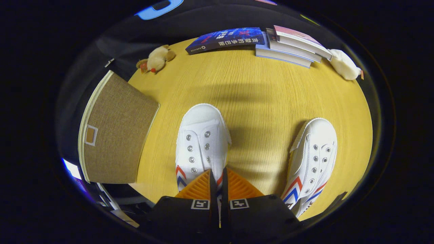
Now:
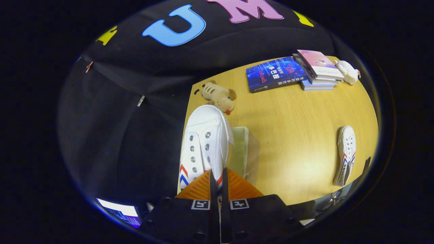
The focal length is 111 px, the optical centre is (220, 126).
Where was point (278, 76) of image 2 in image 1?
[223, 36]
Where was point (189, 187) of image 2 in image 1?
on the gripper
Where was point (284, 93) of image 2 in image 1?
[225, 56]
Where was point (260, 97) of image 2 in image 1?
[194, 58]
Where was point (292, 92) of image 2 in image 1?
[237, 55]
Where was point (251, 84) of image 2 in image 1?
[191, 45]
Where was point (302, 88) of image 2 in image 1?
[254, 54]
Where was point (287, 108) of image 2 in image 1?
[213, 71]
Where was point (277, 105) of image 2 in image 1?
[204, 67]
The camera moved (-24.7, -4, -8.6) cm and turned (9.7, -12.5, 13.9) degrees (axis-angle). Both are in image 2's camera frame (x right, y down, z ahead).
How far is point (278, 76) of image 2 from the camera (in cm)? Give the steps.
Match in image 1: (223, 36)
Lens distortion: too large to triangulate
Depth ~ 37.5 cm
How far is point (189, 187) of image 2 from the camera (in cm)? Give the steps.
Match in image 1: it moves with the camera, so can't triangulate
Depth ~ 9.3 cm
